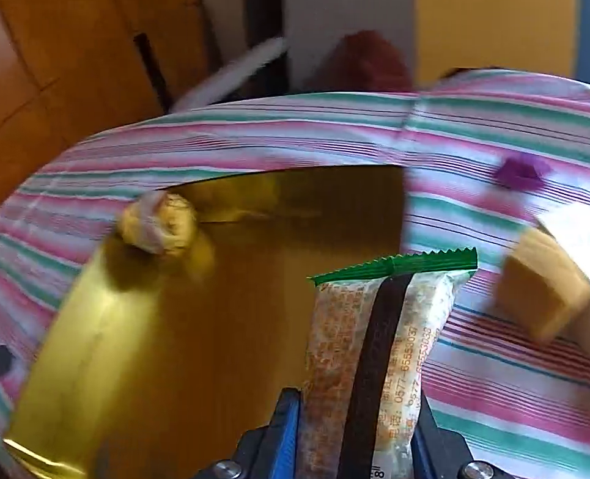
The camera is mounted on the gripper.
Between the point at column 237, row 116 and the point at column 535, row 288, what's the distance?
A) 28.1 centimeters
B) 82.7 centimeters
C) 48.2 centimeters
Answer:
C
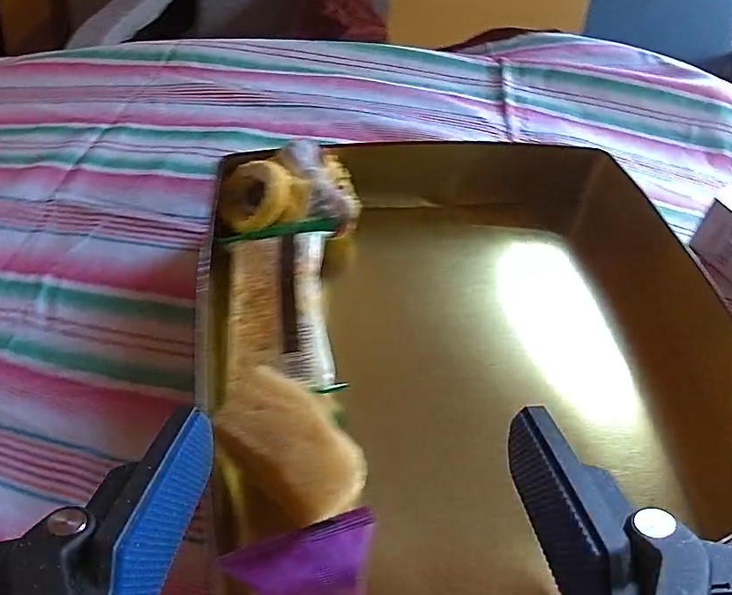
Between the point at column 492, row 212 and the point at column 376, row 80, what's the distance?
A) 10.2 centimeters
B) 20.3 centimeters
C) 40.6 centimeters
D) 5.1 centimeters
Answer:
B
